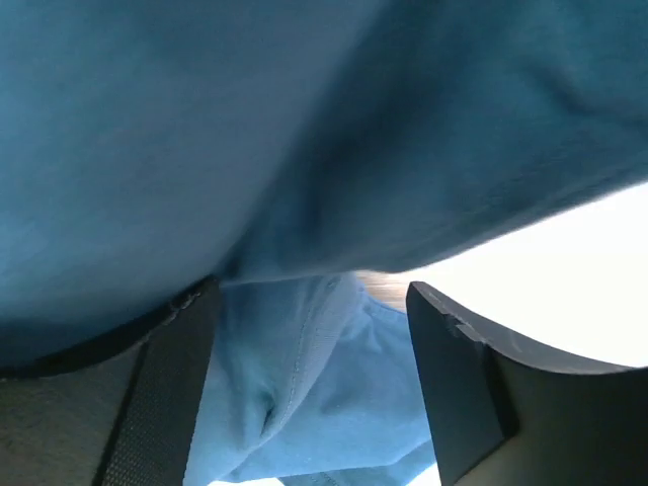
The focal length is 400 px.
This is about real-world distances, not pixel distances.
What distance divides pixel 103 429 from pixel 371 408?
0.171 metres

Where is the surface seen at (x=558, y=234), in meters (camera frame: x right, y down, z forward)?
(0.154, -0.007, 0.261)

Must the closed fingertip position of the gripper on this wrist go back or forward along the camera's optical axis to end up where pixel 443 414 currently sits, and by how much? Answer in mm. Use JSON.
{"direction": "back", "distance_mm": 45}

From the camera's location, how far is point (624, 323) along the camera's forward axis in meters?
0.243

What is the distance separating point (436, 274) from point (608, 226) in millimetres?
116

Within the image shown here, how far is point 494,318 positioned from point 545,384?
20.9 cm

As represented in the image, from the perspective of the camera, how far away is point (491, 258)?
0.262 m

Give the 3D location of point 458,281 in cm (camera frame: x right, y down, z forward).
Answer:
(8.8, 2.4, 26.1)

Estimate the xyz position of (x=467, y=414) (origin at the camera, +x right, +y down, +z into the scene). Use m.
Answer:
(0.032, 0.038, 0.089)

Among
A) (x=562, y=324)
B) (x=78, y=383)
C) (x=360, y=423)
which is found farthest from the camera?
(x=562, y=324)

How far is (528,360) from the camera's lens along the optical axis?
7.7cm

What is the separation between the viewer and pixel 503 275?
0.258 meters

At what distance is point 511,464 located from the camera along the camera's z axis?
2.84 inches

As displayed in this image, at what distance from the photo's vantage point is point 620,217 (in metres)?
0.258

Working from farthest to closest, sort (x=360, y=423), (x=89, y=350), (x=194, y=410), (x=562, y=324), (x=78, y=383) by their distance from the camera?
(x=562, y=324) → (x=360, y=423) → (x=194, y=410) → (x=89, y=350) → (x=78, y=383)

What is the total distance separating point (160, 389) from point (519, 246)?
0.241m

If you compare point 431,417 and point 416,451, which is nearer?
point 431,417

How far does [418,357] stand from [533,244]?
174 millimetres

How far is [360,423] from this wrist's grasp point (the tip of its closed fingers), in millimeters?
103

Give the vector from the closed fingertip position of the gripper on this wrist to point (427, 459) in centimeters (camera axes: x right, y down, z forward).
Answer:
(6.4, 10.7, 8.2)

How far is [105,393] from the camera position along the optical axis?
6.7 centimetres

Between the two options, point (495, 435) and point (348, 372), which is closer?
point (495, 435)

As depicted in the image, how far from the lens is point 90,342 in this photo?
9.2 centimetres

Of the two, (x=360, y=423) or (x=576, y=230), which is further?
(x=576, y=230)

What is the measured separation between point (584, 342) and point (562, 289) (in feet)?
0.113

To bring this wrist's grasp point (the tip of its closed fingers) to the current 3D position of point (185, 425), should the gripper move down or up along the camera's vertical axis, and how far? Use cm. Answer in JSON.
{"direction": "down", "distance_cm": 3.1}

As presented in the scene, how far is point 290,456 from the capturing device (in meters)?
0.209
